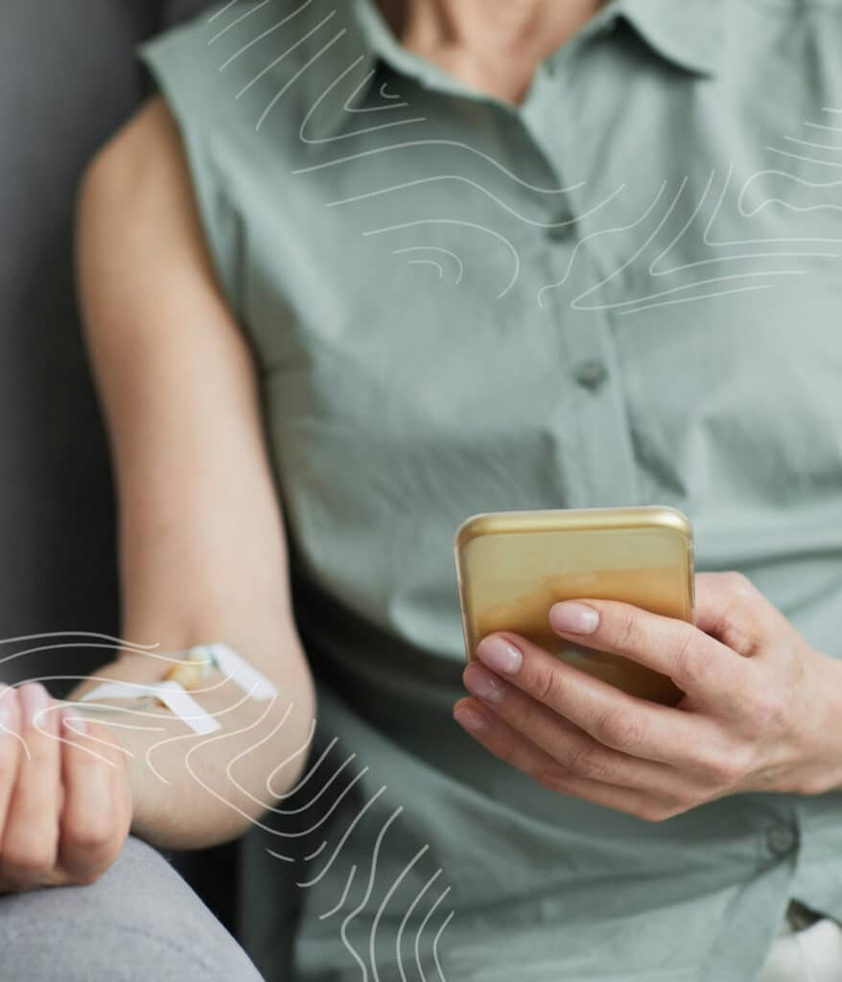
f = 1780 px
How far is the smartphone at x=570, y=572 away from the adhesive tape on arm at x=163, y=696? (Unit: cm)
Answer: Somewhere around 14.9 cm.
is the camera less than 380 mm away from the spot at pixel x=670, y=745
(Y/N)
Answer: N
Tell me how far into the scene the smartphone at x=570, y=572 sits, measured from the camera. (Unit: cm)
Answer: Depth: 54.8 cm.
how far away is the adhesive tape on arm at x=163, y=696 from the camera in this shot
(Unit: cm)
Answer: It's 60.0 cm away.
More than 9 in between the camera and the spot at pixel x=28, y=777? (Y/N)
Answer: Y
